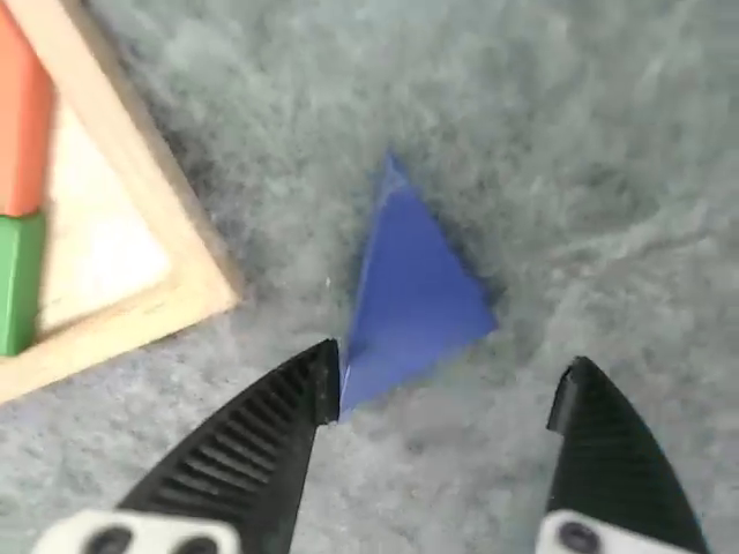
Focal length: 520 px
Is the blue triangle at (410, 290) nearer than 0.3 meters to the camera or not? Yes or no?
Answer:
Yes
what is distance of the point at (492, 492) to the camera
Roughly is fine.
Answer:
About 0.15 meters from the camera.
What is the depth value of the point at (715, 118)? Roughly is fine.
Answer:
0.11 meters or so.
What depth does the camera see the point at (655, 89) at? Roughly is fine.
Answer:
The point at (655, 89) sits about 0.11 meters away.
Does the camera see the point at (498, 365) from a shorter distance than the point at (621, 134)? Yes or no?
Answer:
No
